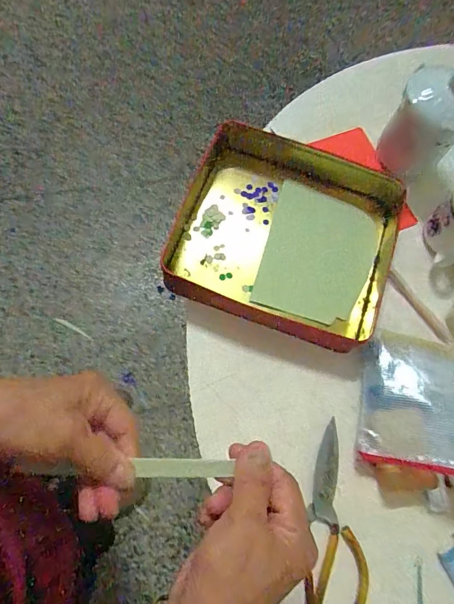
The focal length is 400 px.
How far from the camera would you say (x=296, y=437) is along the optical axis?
1.538 feet

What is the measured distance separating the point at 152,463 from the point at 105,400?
5.8 centimetres

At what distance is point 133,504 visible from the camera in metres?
0.306

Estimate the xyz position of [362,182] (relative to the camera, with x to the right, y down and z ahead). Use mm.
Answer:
(184, -162, 544)

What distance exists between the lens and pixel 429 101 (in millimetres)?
516

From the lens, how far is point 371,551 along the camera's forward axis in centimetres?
43.4

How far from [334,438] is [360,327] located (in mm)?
143

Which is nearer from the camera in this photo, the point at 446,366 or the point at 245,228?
the point at 446,366

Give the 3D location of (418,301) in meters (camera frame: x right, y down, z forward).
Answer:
(0.254, 0.000, 0.533)

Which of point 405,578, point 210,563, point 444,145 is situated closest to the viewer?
point 210,563

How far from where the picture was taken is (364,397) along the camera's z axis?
473 millimetres

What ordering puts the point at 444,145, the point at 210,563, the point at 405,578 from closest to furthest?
the point at 210,563 → the point at 405,578 → the point at 444,145

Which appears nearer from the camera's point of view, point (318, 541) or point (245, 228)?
point (318, 541)

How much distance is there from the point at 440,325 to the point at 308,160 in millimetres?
279

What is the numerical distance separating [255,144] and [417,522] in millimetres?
495

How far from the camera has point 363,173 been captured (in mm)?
537

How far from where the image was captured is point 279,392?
487mm

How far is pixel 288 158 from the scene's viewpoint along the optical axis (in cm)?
54.6

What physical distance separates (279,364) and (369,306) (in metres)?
0.142

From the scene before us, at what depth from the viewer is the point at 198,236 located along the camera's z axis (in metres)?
0.515

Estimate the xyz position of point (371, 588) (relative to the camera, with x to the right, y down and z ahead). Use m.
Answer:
(0.152, 0.301, 0.421)

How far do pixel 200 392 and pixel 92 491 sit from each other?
0.626 feet

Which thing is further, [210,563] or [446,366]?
[446,366]
